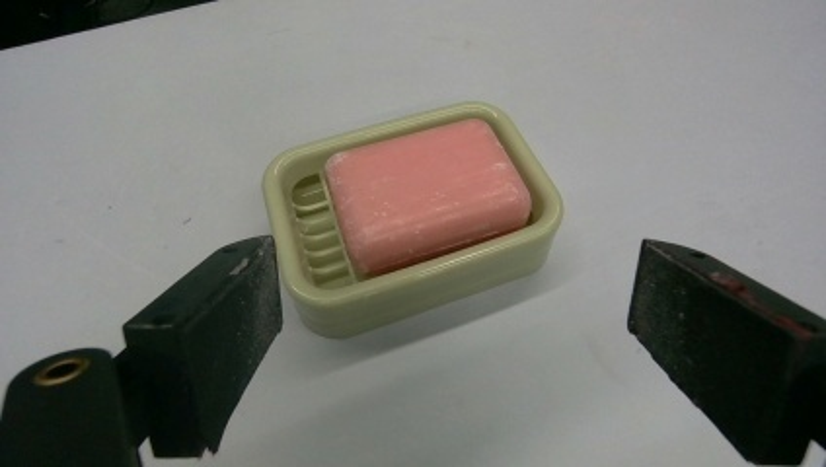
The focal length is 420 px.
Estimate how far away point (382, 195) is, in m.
0.168
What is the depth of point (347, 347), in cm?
18.3
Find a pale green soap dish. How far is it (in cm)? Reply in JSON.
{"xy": [347, 304], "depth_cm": 16.2}
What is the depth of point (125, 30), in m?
0.295
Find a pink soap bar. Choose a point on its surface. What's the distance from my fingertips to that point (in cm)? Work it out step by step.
Where the fingertips would meet: pixel (449, 261), depth ≈ 11.4 cm
Pink soap bar: pixel (429, 189), depth ≈ 17.0 cm
Ahead = object depth - fingertip depth = 17.0 - 11.4 = 5.6 cm
Right of the fingertips ≈ -0.3 cm
Down from the fingertips ≈ -2.5 cm
Straight-line distance = sqrt(ahead^2 + right^2 + down^2) = sqrt(5.6^2 + (-0.3)^2 + (-2.5)^2) = 6.1 cm
